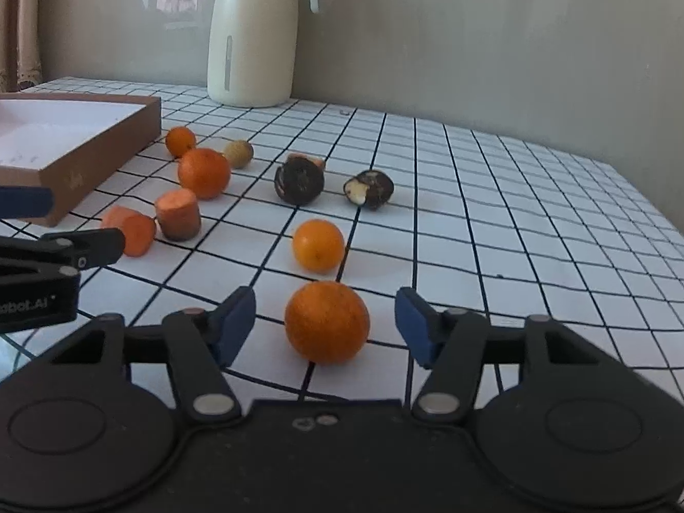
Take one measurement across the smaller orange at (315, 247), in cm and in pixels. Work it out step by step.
True span ≈ 3.2 cm
Edge pixels: (291, 247), (344, 247)
Apparent span = 344 − 291 = 53 px
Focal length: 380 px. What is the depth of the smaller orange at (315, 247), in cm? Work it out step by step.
Depth = focal length × true span ÷ apparent span = 380 × 3.2 ÷ 53 = 22.9 cm
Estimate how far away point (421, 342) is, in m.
0.10
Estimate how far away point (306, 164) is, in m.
0.31
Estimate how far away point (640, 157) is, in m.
0.54
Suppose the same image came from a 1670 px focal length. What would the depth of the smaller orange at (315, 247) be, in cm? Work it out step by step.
Depth = focal length × true span ÷ apparent span = 1670 × 3.2 ÷ 53 = 100.8 cm
